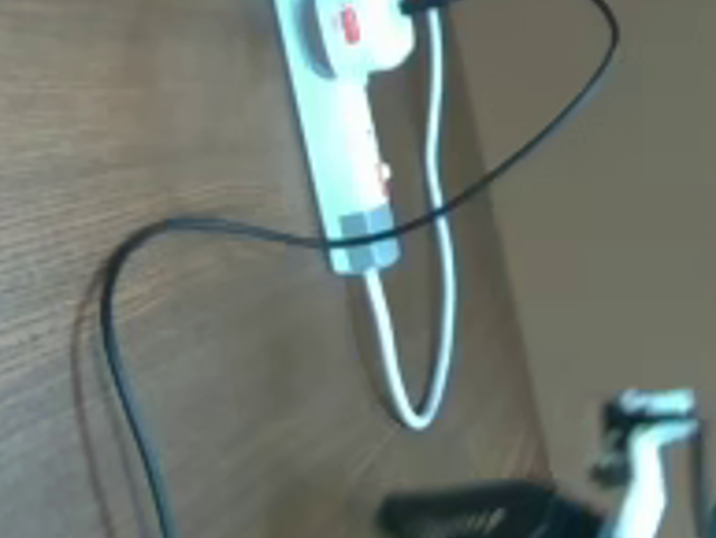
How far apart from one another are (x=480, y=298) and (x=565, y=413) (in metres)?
0.165

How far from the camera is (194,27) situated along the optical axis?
512 mm

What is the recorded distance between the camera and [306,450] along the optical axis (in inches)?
21.47

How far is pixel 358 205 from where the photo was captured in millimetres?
620

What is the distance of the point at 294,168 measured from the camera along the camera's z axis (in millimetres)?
595

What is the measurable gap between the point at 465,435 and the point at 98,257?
1.383 feet

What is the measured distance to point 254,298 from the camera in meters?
0.523

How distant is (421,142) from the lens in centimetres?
81.9

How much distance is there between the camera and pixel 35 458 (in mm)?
364

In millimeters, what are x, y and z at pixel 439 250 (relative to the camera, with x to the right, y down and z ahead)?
(56, -14, 809)

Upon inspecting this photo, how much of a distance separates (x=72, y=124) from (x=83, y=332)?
70mm

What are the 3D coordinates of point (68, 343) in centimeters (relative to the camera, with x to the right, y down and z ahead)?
(-8.9, 2.2, 38.9)

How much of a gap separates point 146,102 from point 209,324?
9.0cm

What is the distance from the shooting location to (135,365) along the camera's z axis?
1.386 feet

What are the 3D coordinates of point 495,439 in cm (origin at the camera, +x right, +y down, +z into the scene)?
(9.8, 11.8, 85.9)

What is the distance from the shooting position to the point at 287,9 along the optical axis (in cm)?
60.7

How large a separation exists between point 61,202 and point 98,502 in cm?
9.5
